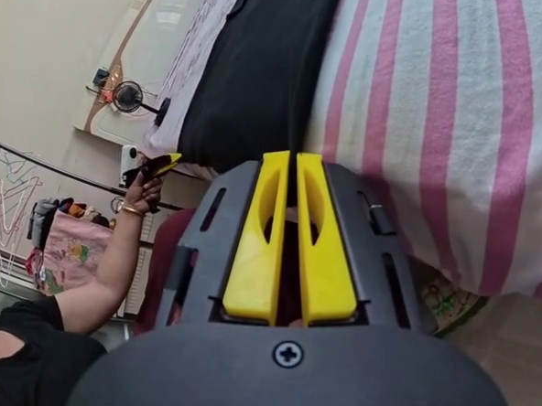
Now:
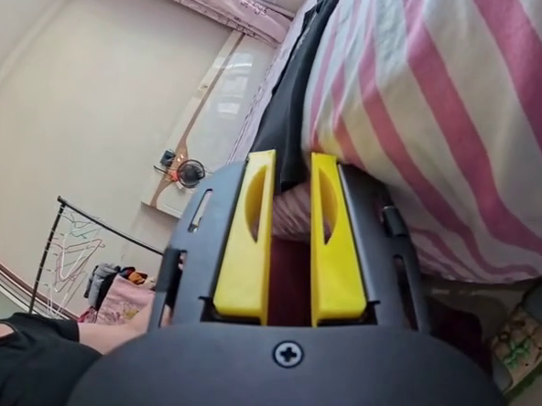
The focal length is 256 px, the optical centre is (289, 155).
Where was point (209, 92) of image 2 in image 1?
[148, 2]
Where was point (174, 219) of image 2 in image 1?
[110, 143]
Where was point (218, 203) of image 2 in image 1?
moved
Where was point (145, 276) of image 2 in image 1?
[84, 207]
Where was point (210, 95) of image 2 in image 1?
[149, 5]
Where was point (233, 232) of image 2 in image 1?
moved
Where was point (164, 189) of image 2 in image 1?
[98, 112]
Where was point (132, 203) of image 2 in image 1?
[64, 130]
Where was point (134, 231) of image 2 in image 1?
[68, 161]
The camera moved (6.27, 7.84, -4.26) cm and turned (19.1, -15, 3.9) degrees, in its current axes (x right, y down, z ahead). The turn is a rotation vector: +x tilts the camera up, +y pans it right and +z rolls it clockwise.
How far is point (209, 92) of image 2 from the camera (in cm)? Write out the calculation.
Same point in image 1: (148, 2)
Lens distortion: too large to triangulate
Depth by eye ≈ 243.0 cm
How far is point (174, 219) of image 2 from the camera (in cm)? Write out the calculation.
Same point in image 1: (110, 143)
Lens distortion: too large to triangulate
Depth by eye ≈ 204.8 cm
